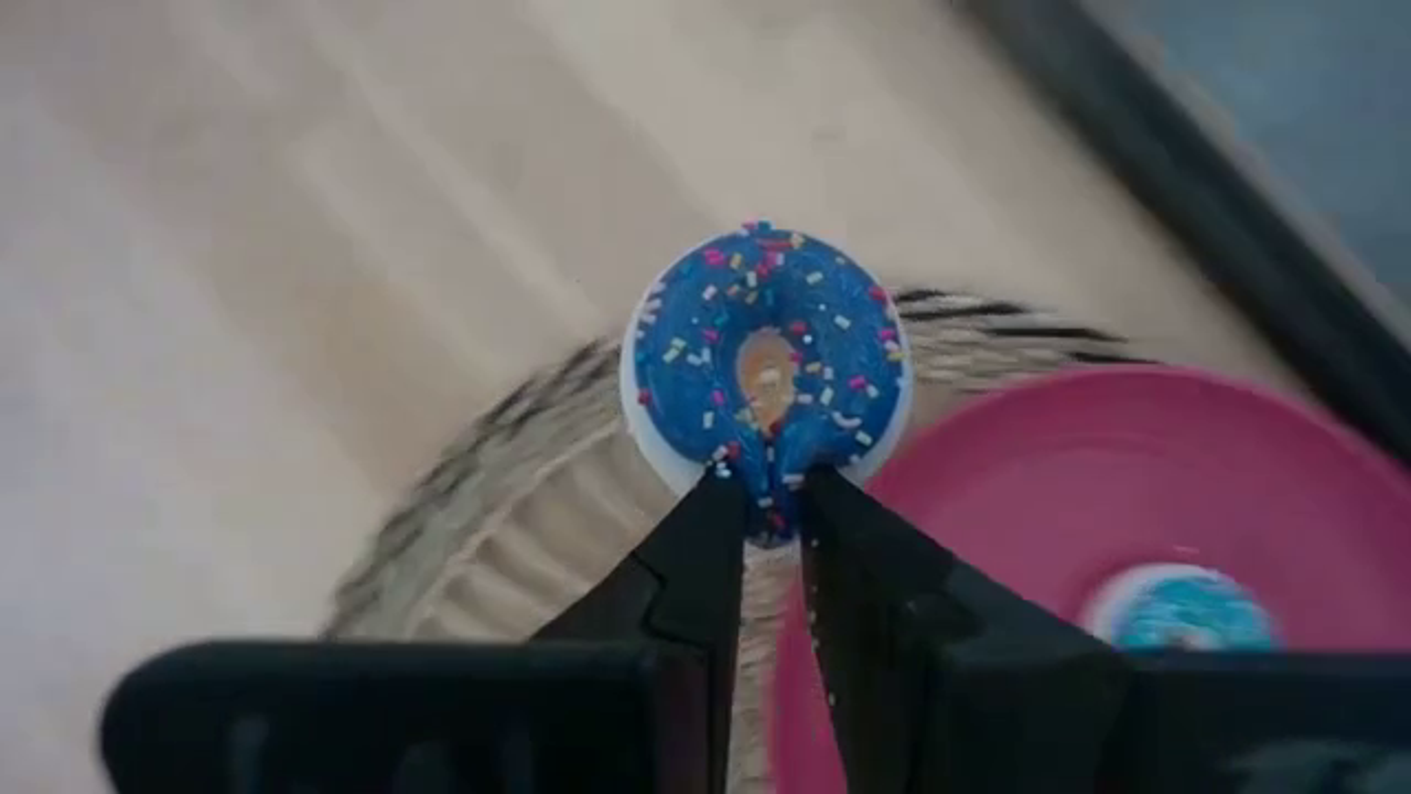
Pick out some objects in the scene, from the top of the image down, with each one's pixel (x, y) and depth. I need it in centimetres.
pink plate: [1054, 488]; 20.8 cm
woven placemat: [547, 490]; 22.8 cm

